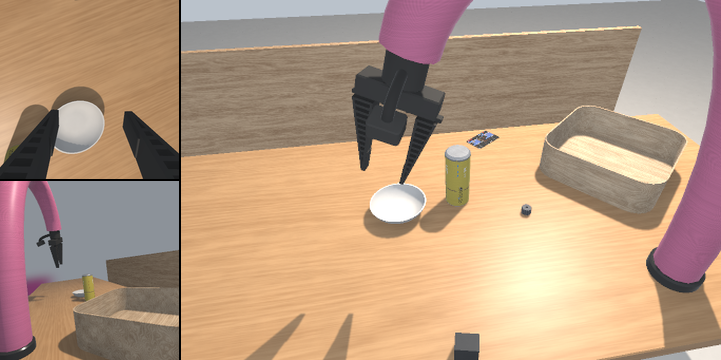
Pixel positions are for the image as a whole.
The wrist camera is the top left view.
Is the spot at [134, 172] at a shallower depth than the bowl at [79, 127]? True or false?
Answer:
False
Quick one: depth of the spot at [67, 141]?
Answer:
14.0 inches
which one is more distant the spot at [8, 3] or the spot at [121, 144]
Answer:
The spot at [121, 144]
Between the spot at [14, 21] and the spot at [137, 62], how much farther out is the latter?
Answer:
4.0 inches
